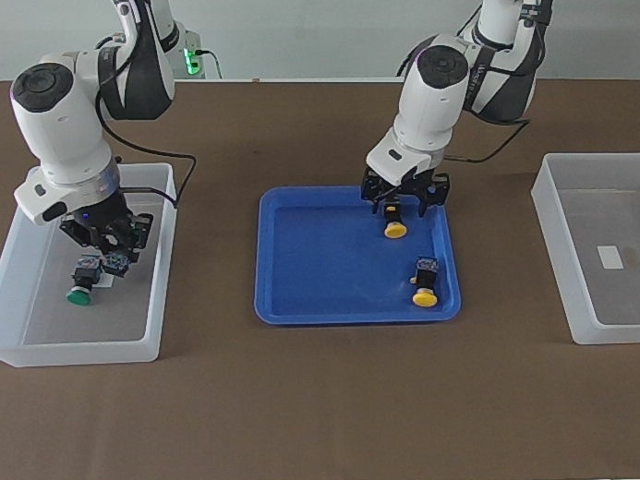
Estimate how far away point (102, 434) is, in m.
0.811
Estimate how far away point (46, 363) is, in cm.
86.0
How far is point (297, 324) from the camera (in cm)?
90.3
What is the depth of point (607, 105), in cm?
121.0
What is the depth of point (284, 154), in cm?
112.5
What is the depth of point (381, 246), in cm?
100.3
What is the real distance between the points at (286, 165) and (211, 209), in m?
0.169
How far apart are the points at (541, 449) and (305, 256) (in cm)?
46.6
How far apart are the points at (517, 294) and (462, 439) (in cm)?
26.3
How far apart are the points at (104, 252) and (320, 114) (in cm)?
51.2
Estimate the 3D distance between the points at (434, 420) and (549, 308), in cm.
27.7
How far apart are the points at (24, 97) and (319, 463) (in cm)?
60.9
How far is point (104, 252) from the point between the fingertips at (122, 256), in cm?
3.3
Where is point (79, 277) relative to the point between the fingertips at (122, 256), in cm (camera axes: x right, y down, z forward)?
-7.3, 3.6, 0.9
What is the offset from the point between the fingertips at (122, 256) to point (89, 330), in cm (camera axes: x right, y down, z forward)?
-4.5, 11.6, -2.0
